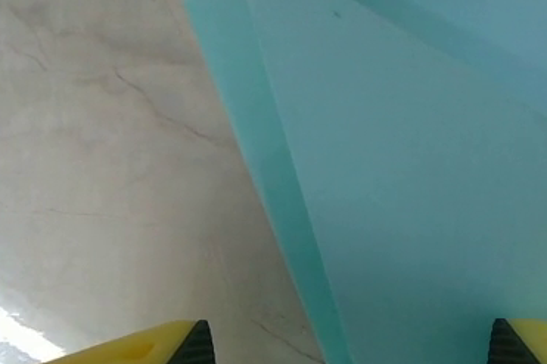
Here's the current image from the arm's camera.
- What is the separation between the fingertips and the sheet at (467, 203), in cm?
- That's about 4.0 cm.
